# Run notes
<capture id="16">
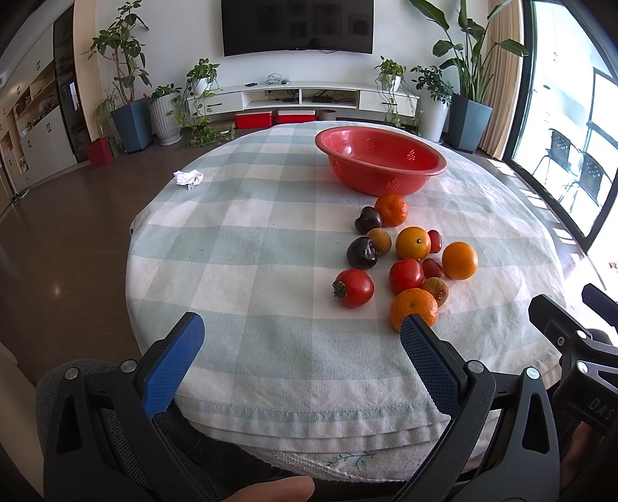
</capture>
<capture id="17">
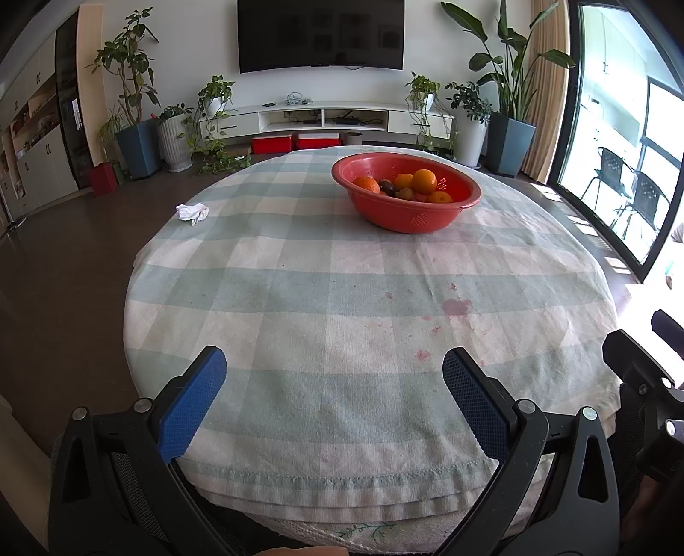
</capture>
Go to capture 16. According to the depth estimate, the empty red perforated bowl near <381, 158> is 0.389 m from the camera.
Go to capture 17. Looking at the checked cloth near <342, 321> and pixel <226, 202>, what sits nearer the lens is the checked cloth near <342, 321>.
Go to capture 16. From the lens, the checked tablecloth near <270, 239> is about 0.254 m away.
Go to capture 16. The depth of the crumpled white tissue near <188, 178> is 0.326 m.
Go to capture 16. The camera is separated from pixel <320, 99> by 1.886 m.
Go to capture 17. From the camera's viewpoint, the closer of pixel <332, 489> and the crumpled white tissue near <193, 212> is pixel <332, 489>.
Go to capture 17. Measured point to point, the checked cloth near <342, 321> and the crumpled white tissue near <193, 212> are 0.259 m apart.
